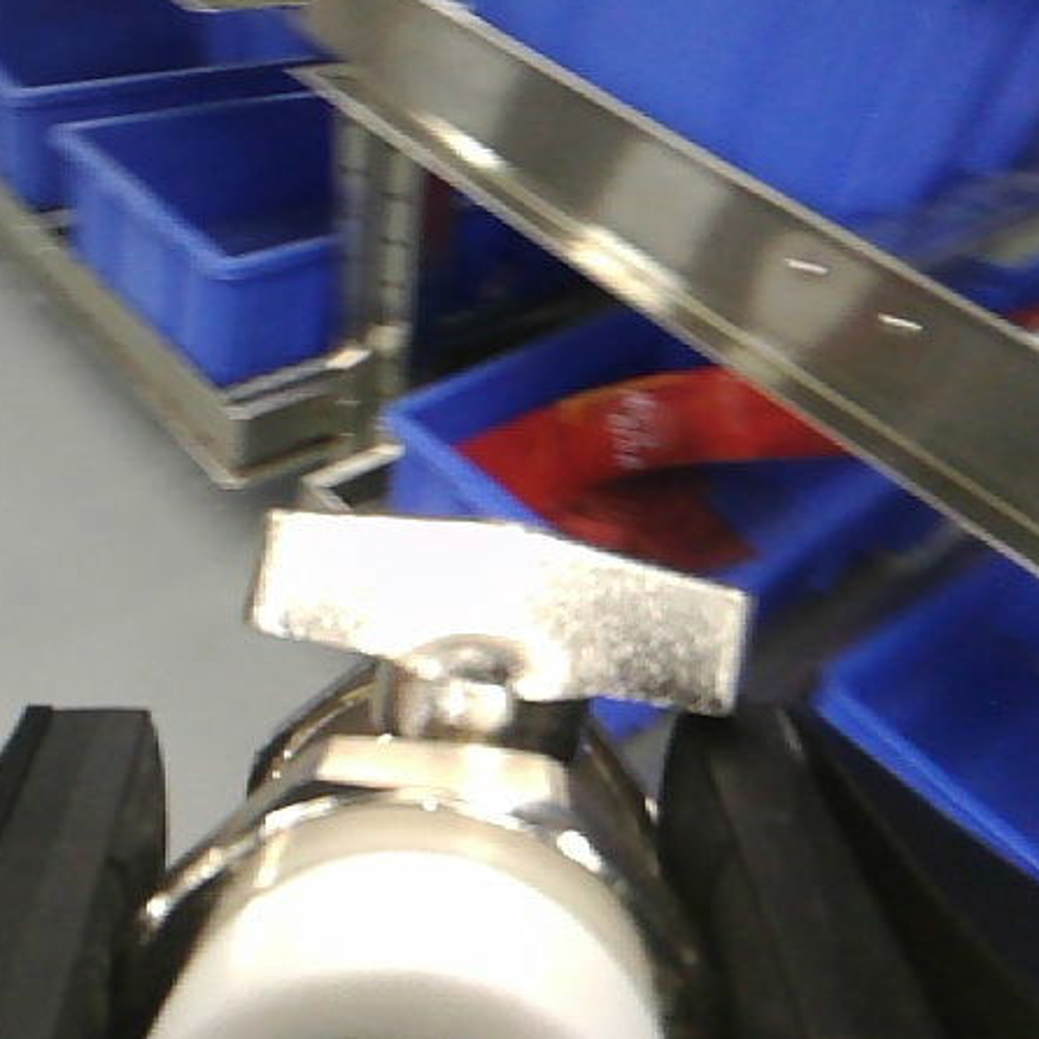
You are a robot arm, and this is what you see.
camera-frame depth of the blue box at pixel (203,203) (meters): 1.530
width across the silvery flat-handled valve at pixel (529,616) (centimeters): 1.5
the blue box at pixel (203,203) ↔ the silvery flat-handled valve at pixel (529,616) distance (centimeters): 149.6
